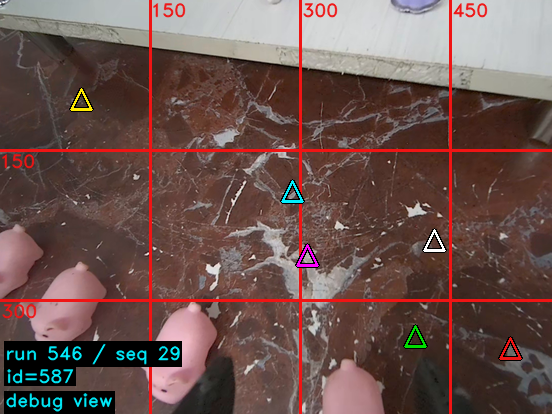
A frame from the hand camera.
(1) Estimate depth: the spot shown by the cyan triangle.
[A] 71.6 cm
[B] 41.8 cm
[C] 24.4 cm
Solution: C
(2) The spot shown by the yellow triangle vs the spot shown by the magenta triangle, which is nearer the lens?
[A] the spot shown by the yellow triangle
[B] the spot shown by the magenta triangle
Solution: B
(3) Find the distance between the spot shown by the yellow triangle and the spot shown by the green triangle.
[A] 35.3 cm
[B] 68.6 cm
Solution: A
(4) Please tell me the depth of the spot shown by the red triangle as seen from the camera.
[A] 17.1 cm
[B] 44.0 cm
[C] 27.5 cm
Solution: A
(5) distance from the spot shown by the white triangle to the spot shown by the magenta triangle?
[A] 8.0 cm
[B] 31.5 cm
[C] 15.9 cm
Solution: A
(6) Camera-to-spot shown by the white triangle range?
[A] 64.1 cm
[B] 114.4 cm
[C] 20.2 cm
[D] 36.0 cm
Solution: C
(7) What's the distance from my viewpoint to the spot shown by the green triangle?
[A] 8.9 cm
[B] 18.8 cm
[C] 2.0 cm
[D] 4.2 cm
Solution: B
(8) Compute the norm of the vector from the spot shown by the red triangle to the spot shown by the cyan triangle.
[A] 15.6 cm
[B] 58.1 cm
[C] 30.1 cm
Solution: A
